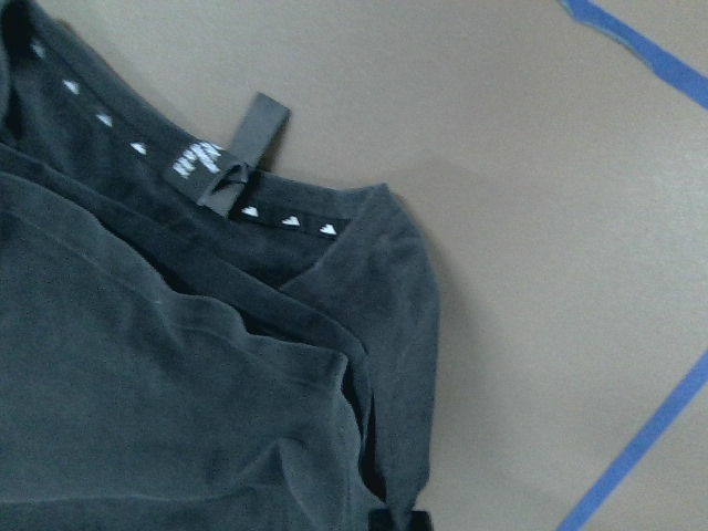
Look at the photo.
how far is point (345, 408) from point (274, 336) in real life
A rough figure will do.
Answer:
2 in.
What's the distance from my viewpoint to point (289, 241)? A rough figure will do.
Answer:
9 in.
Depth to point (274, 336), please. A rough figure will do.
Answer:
9 in.
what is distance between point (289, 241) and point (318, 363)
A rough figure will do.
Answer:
2 in.
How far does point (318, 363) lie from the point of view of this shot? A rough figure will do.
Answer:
9 in.
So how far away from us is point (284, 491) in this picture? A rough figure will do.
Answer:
9 in.
